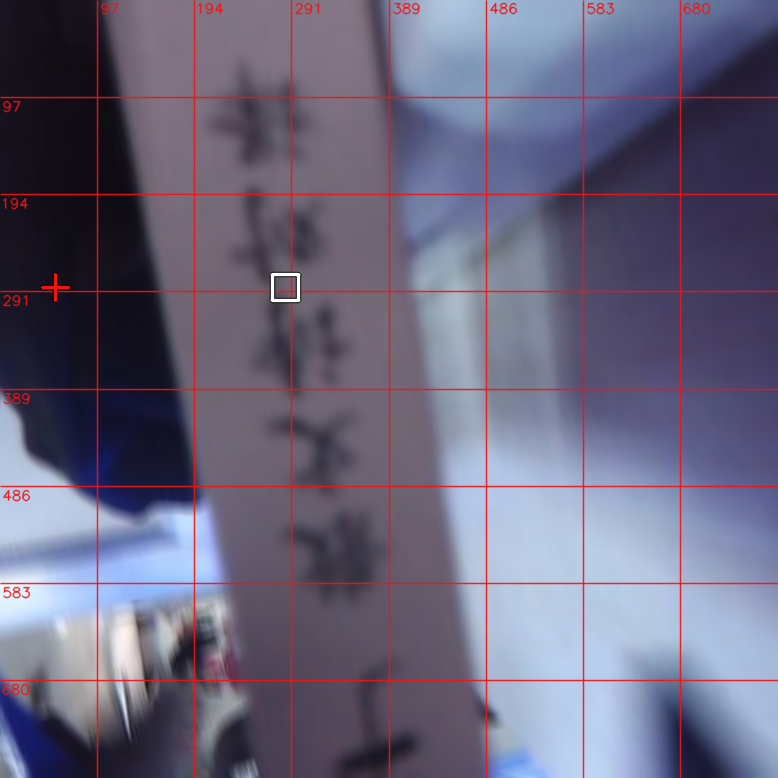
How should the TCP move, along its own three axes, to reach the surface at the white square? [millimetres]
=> Shift 5 millimeters left, 58 millimeters up and 15 millimeters back.
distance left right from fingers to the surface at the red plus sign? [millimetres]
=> Should be 161 millimeters left.
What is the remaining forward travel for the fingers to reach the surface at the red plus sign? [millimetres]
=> Around 200 millimeters to go.
